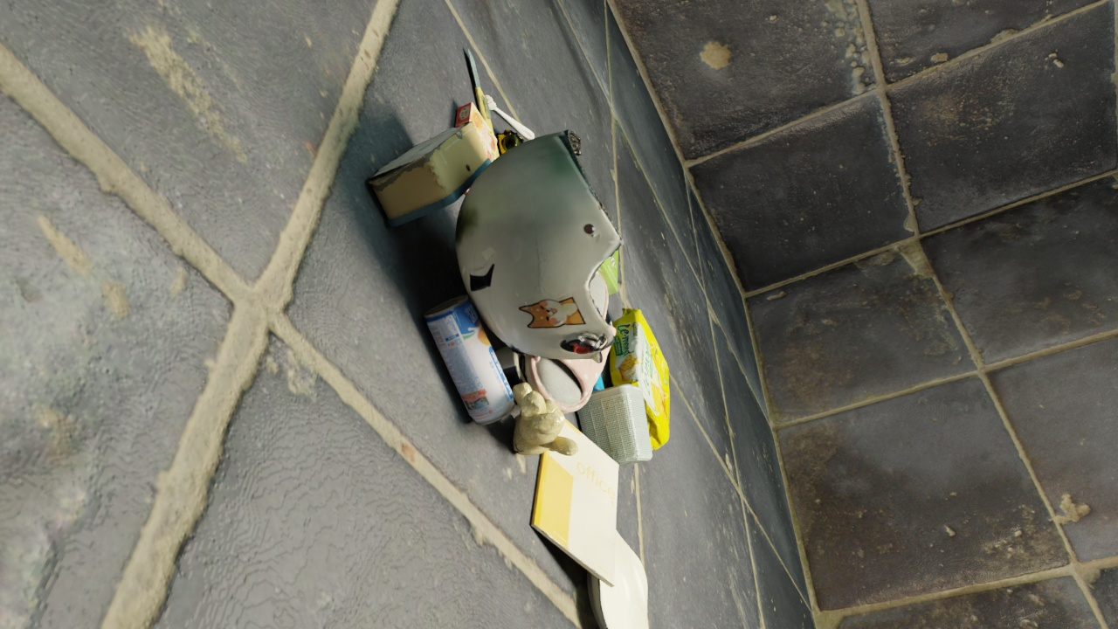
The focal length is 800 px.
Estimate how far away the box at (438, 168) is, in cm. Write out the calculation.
Edges: (378, 203), (486, 146)
Real size ≈ 13.6 cm
Size in the image = √((486 − 378)² + (203 − 146)²) = 122 px
Depth = focal length × real size / size in the image = 800 × 13.6 / 122 = 89.2 cm
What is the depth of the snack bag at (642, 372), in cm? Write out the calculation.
Edges: (614, 322), (667, 440)
Real size ≈ 23.6 cm
Size in the image = √((667 − 614)² + (440 − 322)²) = 129 px
Depth = focal length × real size / size in the image = 800 × 23.6 / 129 = 146.4 cm
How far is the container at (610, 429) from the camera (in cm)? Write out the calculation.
Edges: (607, 388), (621, 464)
Real size ≈ 11.8 cm
Size in the image = √((621 − 607)² + (464 − 388)²) = 77 px
Depth = focal length × real size / size in the image = 800 × 11.8 / 77 = 122.6 cm
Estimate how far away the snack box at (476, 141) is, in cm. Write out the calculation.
Edges: (457, 109), (469, 187)
Real size ≈ 11.0 cm
Size in the image = √((469 − 457)² + (187 − 109)²) = 79 px
Depth = focal length × real size / size in the image = 800 × 11.0 / 79 = 111.4 cm
